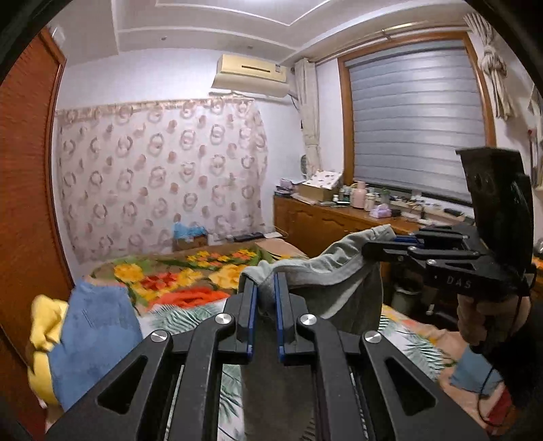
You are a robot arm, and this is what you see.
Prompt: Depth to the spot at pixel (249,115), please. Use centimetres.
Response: Estimated at 195.9 centimetres.

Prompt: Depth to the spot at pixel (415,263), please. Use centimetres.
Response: Estimated at 12.2 centimetres.

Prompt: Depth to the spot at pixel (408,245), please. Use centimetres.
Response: Estimated at 13.7 centimetres.

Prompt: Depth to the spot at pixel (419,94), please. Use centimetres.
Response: Estimated at 106.7 centimetres.

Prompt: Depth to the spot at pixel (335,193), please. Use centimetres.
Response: Estimated at 183.8 centimetres.

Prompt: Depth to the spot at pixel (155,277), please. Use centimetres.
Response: Estimated at 100.6 centimetres.

